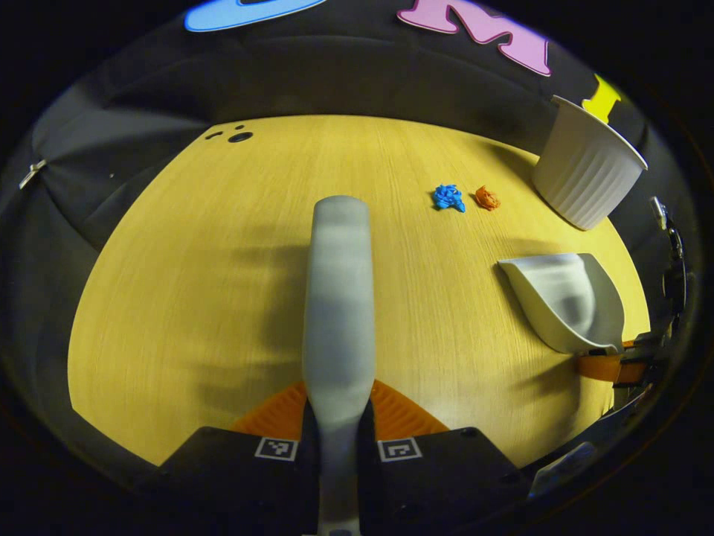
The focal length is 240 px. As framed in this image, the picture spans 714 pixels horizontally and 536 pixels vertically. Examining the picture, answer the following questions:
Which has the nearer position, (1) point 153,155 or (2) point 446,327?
(2) point 446,327

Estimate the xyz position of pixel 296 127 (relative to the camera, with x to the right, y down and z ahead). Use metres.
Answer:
(-0.120, -0.341, 0.413)

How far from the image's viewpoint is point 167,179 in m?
0.305

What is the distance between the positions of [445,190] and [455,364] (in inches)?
9.48

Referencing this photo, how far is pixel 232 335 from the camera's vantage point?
0.182 metres

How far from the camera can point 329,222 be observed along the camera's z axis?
0.135 metres

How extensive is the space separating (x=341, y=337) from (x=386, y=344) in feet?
0.328

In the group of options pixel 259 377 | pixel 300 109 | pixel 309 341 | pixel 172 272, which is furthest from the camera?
pixel 300 109

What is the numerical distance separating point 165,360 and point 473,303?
31.4cm

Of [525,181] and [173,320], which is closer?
[173,320]

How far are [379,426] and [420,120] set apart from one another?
0.643 meters

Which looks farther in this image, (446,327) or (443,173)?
(443,173)

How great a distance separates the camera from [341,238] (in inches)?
5.12

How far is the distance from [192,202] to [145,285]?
154mm

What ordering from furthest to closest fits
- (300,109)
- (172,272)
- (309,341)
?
(300,109) > (172,272) > (309,341)

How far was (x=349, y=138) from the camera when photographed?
387 mm

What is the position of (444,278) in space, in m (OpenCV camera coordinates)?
(0.091, 0.012, 0.235)

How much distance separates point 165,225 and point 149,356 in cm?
20.0

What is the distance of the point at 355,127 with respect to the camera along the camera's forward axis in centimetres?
42.3

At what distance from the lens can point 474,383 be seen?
176mm

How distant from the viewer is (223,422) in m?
0.135

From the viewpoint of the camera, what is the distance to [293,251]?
0.777 ft

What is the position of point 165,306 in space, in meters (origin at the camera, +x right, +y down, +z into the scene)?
(-0.198, 0.045, 0.186)
